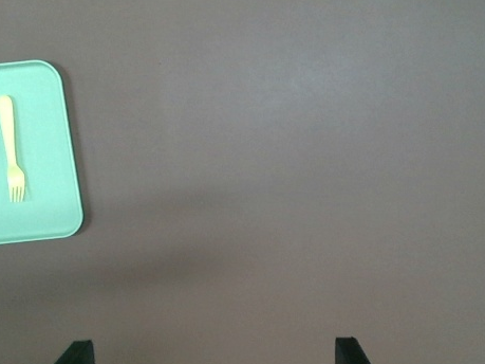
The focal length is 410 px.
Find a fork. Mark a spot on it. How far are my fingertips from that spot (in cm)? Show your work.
Where the fingertips would meet: at (215, 344), depth ≈ 16.4 cm
Fork: at (5, 111), depth ≈ 60.2 cm
Forward = object depth - fingertip depth = 60.2 - 16.4 = 43.8 cm
Right of the fingertips ≈ -34.0 cm
Down from the fingertips ≈ -18.4 cm
Distance = sqrt(forward^2 + right^2 + down^2) = sqrt(43.8^2 + (-34.0)^2 + (-18.4)^2) = 58.4 cm
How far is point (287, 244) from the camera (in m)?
0.646
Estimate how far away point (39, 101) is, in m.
0.602
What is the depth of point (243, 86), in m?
0.607
